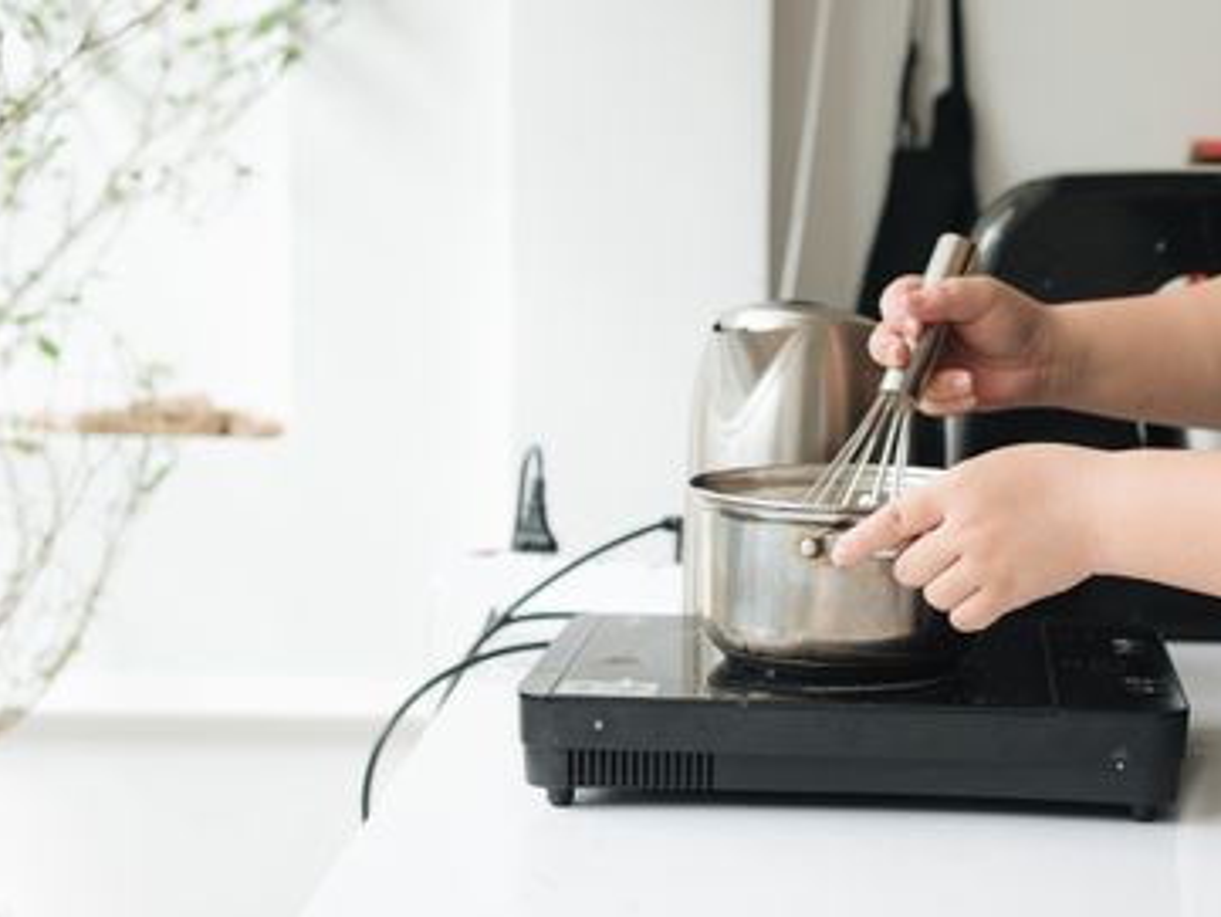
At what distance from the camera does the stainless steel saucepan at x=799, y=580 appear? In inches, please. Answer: 70 inches.
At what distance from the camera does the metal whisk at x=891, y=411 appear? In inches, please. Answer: 77 inches.
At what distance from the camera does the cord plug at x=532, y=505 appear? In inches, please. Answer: 96 inches.
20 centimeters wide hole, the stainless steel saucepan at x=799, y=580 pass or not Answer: Yes.
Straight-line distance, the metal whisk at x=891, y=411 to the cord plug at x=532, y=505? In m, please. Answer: 0.56 meters.
